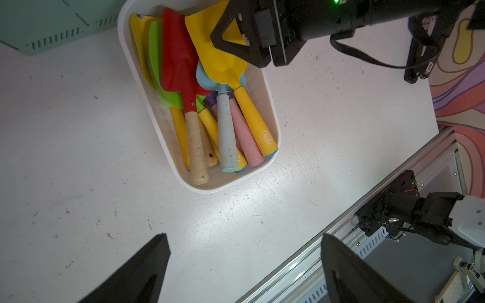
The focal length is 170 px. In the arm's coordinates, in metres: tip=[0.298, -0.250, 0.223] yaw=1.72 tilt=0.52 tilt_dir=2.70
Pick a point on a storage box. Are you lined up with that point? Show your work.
Storage box: pixel (221, 180)
Spot straight below the gripper: (211, 182)
Offset right in the image ≈ 0.015 m
Offset up in the image ≈ 0.001 m
Image right, in the arm's axes = (cos(yaw), sin(yaw)) = (cos(1.72), sin(1.72)) = (-0.149, 0.989)
Image up, in the arm's axes = (-sin(yaw), cos(yaw)) = (-0.989, -0.149)
Move = offset right × image right + offset up × image up = 0.015 × (-0.149, 0.989) + 0.001 × (-0.989, -0.149) = (-0.003, 0.015) m
New position = tip + move = (0.298, -0.250) + (-0.003, 0.015) = (0.295, -0.235) m
Length of the move = √((-0.003)² + 0.015²) = 0.015 m
Lined up (within 0.02 m)? 0.015 < 0.02, so yes
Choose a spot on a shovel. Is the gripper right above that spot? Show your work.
Shovel: pixel (179, 55)
Spot straight below the gripper: (211, 182)
Offset right in the image ≈ -0.038 m
Offset up in the image ≈ 0.157 m
Image right, in the arm's axes = (cos(yaw), sin(yaw)) = (cos(1.72), sin(1.72)) = (-0.149, 0.989)
Image up, in the arm's axes = (-sin(yaw), cos(yaw)) = (-0.989, -0.149)
Move = offset right × image right + offset up × image up = -0.038 × (-0.149, 0.989) + 0.157 × (-0.989, -0.149) = (-0.150, -0.061) m
New position = tip + move = (0.298, -0.250) + (-0.150, -0.061) = (0.148, -0.311) m
Length of the move = √((-0.150)² + (-0.061)²) = 0.162 m
Lined up (within 0.02 m)? 0.162 ≥ 0.02, so no
